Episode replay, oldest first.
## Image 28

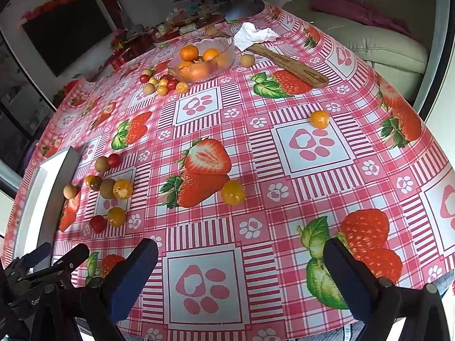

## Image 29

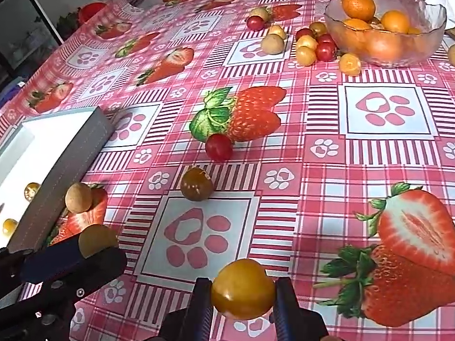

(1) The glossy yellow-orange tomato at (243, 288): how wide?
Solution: approximately 0.023 m
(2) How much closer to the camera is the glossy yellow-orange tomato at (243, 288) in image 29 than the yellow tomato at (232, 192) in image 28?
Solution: 0.063 m
